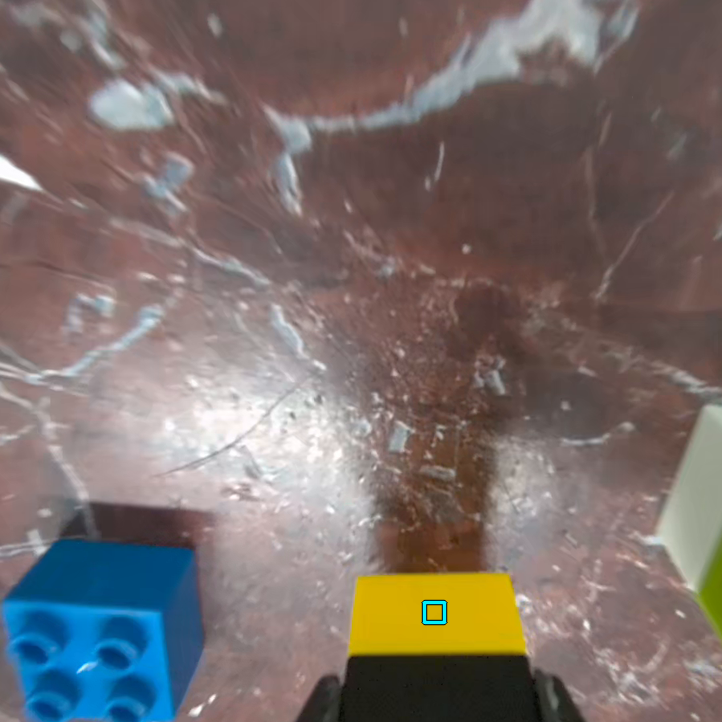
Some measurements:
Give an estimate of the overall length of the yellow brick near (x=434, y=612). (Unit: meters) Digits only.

0.031

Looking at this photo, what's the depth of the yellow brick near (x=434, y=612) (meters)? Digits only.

0.099

